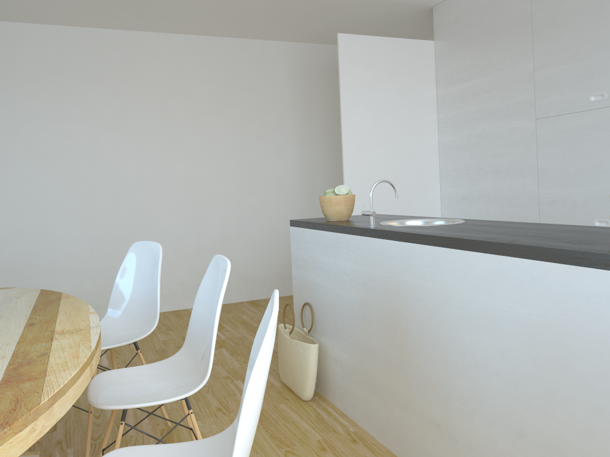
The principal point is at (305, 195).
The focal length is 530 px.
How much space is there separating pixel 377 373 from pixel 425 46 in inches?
128

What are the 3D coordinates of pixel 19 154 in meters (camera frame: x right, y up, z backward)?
(-2.50, 0.36, -4.63)

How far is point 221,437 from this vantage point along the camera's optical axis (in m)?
1.41

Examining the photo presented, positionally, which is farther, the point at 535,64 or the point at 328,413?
the point at 535,64

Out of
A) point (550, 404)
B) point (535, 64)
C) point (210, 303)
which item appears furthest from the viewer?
point (535, 64)

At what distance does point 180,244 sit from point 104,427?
2654mm

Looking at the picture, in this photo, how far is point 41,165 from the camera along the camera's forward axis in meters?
4.70

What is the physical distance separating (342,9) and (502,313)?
3.66m

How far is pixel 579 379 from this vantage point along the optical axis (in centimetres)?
137

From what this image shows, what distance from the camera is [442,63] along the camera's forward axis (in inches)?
182

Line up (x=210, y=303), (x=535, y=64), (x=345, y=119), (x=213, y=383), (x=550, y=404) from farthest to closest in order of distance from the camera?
(x=345, y=119), (x=535, y=64), (x=213, y=383), (x=210, y=303), (x=550, y=404)

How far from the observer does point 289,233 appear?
221 inches

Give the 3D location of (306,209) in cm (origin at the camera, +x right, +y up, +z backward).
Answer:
(2, -15, -569)

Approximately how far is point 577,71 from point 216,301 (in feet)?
9.13

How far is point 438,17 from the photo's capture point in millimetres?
4635

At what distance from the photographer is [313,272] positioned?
2923 mm

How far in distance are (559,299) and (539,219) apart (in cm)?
251

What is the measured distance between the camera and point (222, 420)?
2629mm

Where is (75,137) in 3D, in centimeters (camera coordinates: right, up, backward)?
(-209, 53, -480)

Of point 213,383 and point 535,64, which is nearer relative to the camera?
point 213,383

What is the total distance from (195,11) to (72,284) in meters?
2.67

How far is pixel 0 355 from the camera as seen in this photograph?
4.67 ft

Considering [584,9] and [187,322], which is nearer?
[584,9]
